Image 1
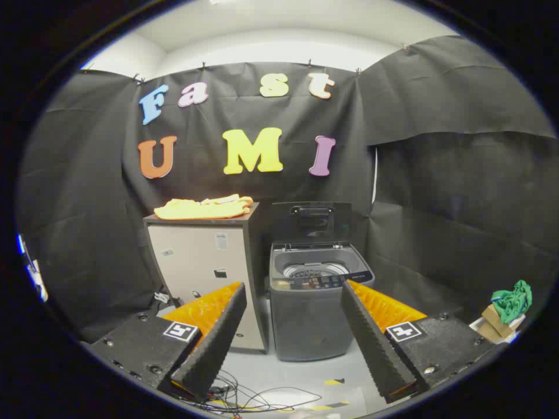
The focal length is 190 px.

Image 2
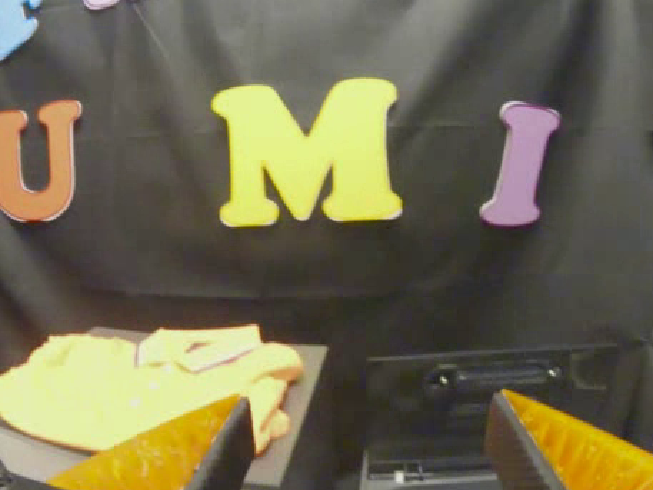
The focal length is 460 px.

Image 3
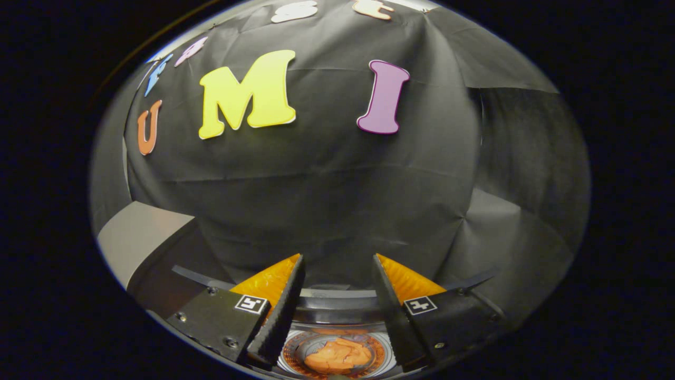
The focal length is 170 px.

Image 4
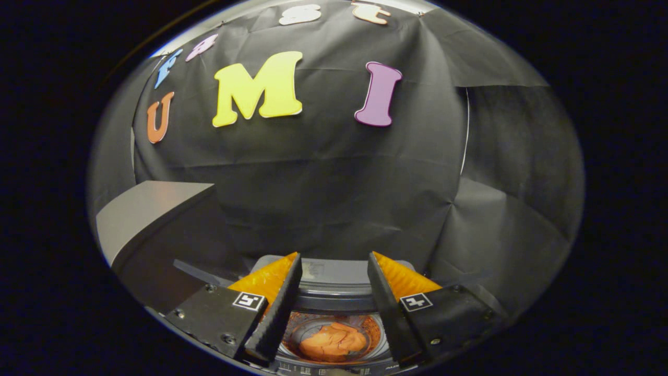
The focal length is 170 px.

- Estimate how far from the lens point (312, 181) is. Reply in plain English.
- About 639 mm from the camera.
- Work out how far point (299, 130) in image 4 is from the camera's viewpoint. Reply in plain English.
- The camera is 536 mm from point (299, 130) in image 4.
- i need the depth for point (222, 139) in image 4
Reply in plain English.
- The camera is 503 mm from point (222, 139) in image 4.
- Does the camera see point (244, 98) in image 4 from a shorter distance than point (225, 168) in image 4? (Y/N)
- Y
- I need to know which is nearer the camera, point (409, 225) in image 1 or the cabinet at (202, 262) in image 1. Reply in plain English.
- That would be the cabinet at (202, 262) in image 1.
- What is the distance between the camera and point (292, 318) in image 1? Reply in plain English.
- Depth: 506 mm.
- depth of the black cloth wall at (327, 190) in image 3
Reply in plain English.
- Close to 578 mm.
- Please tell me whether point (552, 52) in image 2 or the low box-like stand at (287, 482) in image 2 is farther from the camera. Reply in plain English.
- Point (552, 52) in image 2.
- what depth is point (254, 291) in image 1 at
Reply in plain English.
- Around 554 mm.
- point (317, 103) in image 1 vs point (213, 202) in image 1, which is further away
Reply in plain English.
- I think point (317, 103) in image 1.
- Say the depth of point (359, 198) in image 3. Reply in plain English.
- Close to 611 mm.
